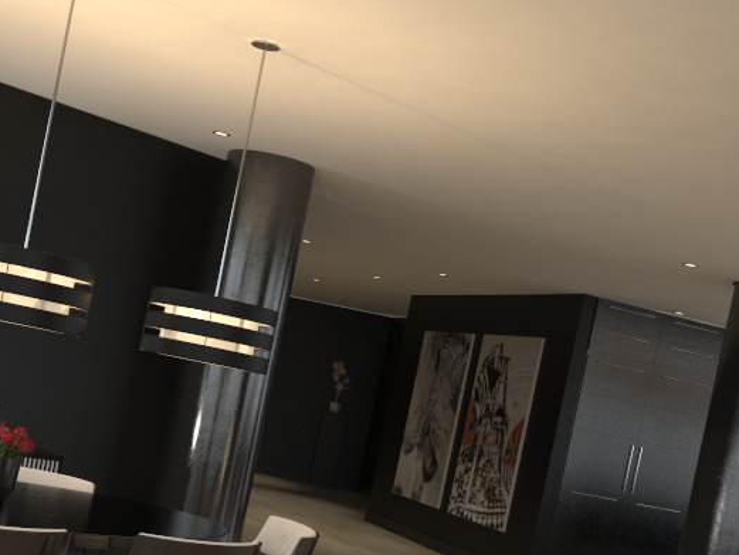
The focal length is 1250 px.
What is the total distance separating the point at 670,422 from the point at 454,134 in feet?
21.3

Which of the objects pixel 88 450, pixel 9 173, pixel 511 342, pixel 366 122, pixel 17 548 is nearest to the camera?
pixel 17 548

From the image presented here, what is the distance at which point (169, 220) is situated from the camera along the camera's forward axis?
25.8 feet

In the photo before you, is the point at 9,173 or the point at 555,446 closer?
the point at 9,173

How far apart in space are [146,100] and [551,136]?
2.21 metres

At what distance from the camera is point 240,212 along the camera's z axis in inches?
299

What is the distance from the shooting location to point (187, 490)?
743 centimetres

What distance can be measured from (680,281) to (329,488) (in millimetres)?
9850

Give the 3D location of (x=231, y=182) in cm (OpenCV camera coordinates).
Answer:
(-84, -57, 768)

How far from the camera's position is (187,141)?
7.75 m

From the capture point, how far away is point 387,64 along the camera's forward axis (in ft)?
17.1

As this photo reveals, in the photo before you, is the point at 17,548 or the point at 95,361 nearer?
the point at 17,548

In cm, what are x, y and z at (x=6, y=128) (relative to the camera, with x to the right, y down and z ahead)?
(-204, -84, 706)

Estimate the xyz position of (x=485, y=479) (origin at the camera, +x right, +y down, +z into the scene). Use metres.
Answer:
(1.15, 1.98, 12.31)

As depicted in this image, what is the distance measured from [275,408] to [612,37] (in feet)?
49.4

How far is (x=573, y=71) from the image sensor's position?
4830 millimetres

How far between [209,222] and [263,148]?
2.67ft

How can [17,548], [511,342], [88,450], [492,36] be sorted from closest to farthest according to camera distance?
[17,548] → [492,36] → [88,450] → [511,342]

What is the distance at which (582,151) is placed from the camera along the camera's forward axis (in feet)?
19.9

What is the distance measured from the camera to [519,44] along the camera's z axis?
4627 mm

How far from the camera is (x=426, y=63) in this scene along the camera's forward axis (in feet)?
16.7

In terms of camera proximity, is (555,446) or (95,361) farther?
(555,446)

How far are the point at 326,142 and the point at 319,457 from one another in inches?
482
